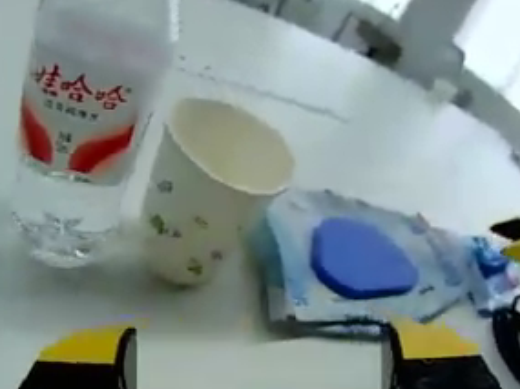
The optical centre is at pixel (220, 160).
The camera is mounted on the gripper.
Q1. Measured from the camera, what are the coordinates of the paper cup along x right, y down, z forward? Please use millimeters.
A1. (-12, -2, 214)

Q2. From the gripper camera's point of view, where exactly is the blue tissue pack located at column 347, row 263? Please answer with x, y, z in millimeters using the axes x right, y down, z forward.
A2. (72, 69, 258)

